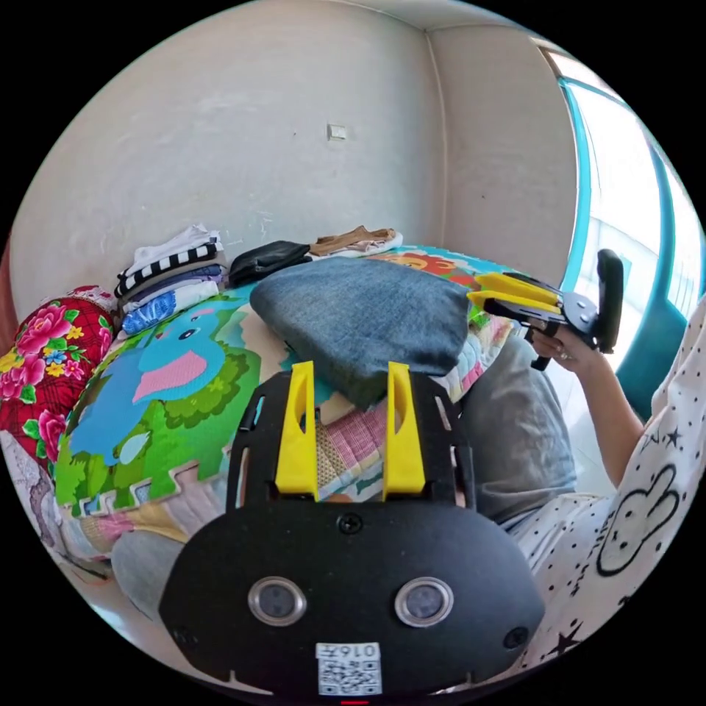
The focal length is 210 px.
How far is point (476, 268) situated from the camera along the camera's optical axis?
644 mm

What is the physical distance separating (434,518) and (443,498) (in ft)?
0.04

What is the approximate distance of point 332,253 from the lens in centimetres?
86.3

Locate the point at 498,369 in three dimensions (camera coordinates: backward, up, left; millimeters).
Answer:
(-429, -21, -347)

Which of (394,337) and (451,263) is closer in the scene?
(394,337)

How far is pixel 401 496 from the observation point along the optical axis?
0.197ft

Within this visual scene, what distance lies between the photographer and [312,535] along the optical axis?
4.2 cm

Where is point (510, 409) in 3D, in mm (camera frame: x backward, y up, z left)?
(-372, -109, -343)

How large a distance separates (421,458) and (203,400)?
31.9 centimetres

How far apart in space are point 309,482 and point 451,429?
0.06 metres

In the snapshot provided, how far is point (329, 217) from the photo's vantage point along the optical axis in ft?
3.59

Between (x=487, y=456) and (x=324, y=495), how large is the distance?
0.36 meters

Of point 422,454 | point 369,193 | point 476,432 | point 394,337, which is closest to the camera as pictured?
point 422,454

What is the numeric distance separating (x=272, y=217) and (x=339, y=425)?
1.16m

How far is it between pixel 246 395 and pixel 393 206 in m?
1.63

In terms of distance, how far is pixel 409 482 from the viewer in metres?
0.06

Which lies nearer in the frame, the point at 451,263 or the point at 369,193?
the point at 451,263

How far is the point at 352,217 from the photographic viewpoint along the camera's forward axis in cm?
117.5

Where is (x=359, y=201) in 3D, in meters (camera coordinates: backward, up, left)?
(-1.132, 1.053, -0.036)

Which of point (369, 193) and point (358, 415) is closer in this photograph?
point (358, 415)

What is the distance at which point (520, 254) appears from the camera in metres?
1.24

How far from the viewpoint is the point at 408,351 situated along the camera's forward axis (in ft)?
0.78

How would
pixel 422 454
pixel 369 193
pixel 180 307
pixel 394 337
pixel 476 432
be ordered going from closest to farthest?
pixel 422 454
pixel 394 337
pixel 476 432
pixel 180 307
pixel 369 193
